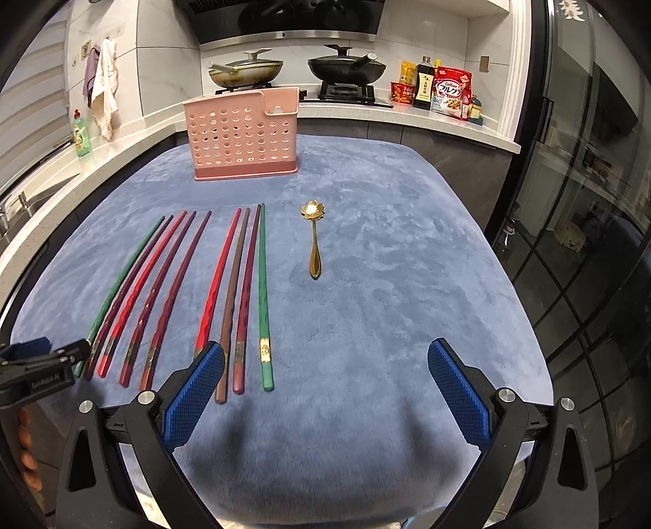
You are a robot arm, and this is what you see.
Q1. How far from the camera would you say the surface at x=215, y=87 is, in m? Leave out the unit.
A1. 1.008

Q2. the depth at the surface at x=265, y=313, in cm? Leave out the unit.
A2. 20.0

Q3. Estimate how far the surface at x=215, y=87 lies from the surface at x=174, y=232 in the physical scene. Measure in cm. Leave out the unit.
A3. 129.0

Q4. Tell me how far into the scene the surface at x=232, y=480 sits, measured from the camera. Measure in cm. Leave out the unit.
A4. 10.8

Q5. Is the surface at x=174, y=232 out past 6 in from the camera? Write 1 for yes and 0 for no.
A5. 1

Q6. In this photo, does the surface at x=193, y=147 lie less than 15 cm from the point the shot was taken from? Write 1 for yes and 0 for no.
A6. 0

